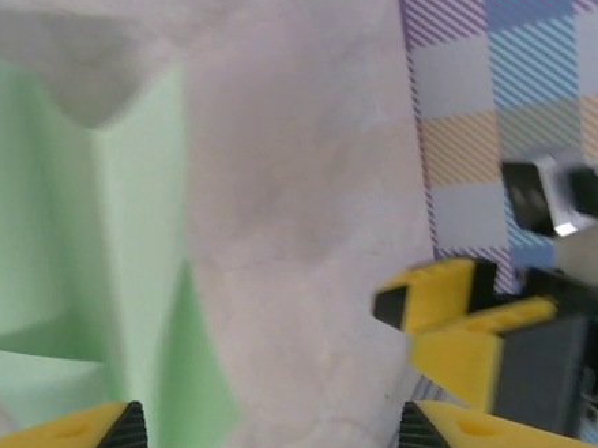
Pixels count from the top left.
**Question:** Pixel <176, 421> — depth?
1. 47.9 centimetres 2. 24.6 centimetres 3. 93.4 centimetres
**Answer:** 2. 24.6 centimetres

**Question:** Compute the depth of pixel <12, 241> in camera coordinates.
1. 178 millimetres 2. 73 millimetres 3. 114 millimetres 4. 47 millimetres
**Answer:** 1. 178 millimetres

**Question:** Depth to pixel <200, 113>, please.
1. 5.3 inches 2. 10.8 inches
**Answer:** 2. 10.8 inches

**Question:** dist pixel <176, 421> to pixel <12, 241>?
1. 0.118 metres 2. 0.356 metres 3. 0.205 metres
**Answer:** 1. 0.118 metres

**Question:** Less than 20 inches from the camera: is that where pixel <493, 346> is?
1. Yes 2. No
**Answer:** 1. Yes

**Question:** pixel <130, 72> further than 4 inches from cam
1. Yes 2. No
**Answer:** 1. Yes

